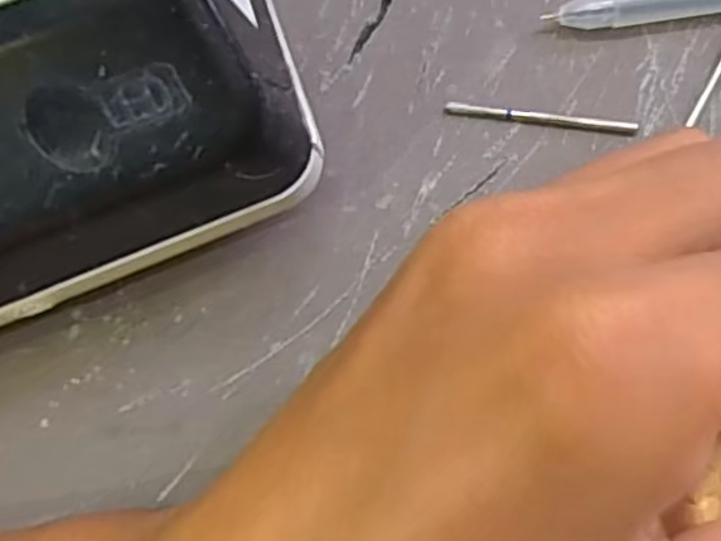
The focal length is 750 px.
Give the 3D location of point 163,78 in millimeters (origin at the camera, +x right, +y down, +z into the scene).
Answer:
(-28, -29, 116)

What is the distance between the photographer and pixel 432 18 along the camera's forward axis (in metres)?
0.173

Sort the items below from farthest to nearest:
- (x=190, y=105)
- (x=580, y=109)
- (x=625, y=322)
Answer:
(x=580, y=109) → (x=190, y=105) → (x=625, y=322)

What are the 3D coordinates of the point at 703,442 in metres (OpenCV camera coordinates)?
(0.039, 0.020, 0.084)

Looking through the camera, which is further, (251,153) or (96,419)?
(96,419)

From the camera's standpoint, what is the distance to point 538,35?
16.7 centimetres

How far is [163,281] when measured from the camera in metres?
0.175

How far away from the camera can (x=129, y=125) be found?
11.8 centimetres

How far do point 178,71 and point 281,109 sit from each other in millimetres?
20

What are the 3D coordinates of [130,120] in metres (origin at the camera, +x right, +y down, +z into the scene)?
(-0.033, -0.023, 0.118)

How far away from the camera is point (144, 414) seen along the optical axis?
0.557 feet

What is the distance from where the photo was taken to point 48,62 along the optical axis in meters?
0.115

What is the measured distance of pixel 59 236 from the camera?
132 mm

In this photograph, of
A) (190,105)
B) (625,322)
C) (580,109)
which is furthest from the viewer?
(580,109)

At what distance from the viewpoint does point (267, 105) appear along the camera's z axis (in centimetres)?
12.5

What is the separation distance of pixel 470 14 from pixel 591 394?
11.7 centimetres

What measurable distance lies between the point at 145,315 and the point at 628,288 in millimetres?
115

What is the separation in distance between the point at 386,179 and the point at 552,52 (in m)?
0.049

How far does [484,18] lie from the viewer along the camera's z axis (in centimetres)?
17.0

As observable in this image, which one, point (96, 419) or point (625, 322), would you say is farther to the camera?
point (96, 419)

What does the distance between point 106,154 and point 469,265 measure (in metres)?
0.058
